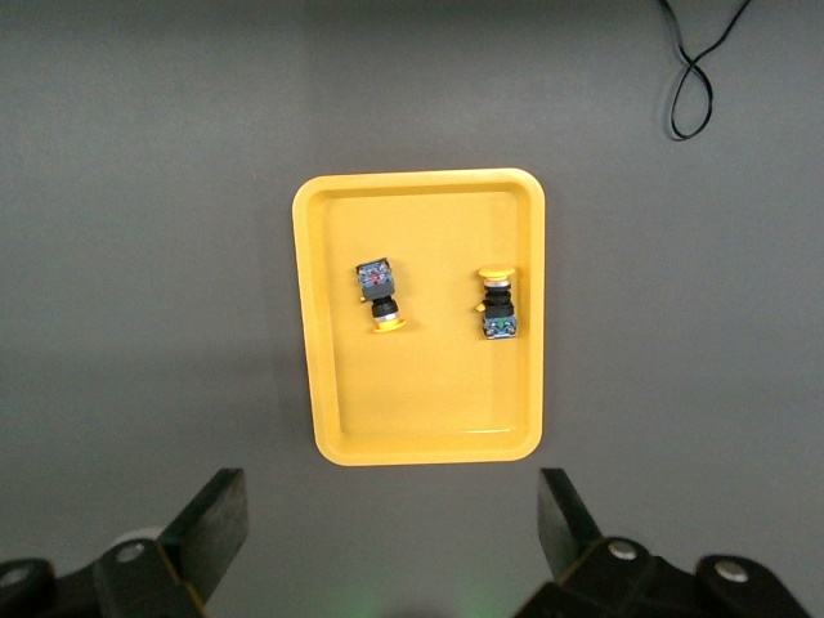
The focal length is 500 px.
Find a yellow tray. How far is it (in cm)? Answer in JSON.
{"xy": [428, 392], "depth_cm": 59.7}
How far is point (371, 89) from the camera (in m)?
0.52
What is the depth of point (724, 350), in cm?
57.7
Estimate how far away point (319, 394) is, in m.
0.58
